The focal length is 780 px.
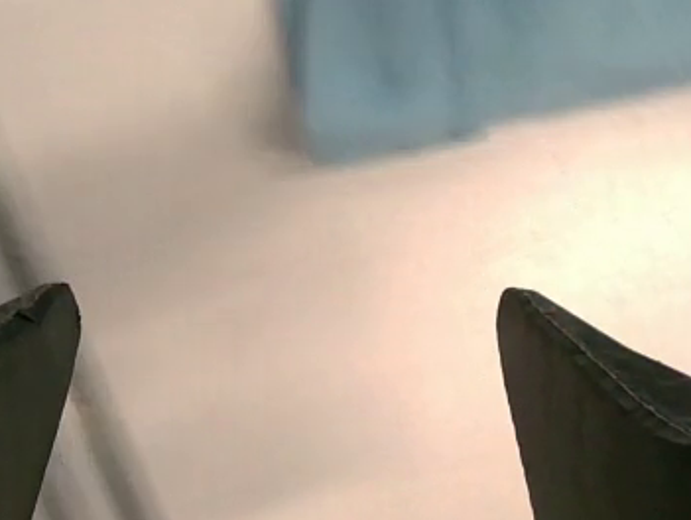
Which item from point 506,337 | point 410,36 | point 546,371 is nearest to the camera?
point 546,371

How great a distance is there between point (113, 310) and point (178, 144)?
57 millimetres

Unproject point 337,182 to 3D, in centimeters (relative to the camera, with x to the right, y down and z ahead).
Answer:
(-0.2, -2.5, 24.0)

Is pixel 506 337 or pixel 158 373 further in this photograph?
pixel 158 373

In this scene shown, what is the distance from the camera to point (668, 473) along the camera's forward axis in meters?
0.08

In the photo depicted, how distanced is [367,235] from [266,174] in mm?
37

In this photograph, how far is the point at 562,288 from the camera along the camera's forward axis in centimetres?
25.3

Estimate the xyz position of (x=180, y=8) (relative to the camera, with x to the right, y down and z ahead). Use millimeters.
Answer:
(-49, -75, 225)

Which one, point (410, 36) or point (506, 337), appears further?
point (410, 36)

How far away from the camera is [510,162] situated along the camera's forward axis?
243 millimetres

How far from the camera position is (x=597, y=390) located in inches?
3.98

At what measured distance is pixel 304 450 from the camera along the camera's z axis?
260mm

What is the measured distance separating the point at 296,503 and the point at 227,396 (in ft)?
0.14

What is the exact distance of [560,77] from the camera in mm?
223

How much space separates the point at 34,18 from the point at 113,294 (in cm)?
8.7

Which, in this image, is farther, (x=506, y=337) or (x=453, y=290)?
(x=453, y=290)

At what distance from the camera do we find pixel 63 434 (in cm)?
25.2

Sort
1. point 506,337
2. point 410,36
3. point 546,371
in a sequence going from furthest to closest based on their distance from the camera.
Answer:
point 410,36, point 506,337, point 546,371

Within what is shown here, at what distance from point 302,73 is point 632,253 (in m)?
0.12

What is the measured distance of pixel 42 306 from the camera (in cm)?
13.4

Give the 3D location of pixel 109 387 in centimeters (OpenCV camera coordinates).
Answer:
(-7.6, 4.1, 25.0)

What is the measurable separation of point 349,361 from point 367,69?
0.09m

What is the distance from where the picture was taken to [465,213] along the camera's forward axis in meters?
0.25
